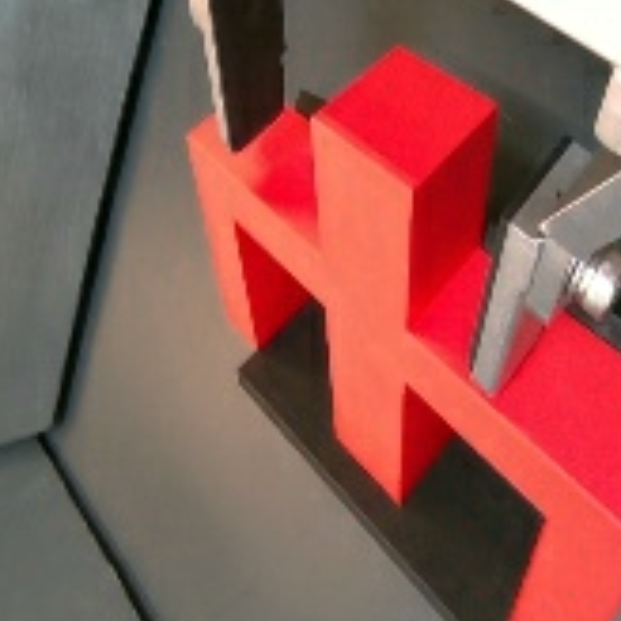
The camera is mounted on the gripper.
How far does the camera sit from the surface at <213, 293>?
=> 11.5 inches
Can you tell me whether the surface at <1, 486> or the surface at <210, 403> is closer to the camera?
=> the surface at <210, 403>
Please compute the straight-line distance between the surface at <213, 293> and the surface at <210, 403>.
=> 1.6 inches
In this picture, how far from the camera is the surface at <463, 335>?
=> 5.6 inches
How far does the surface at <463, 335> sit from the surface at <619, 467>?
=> 1.6 inches
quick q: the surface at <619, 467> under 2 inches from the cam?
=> no
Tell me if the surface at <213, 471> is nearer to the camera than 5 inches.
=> no
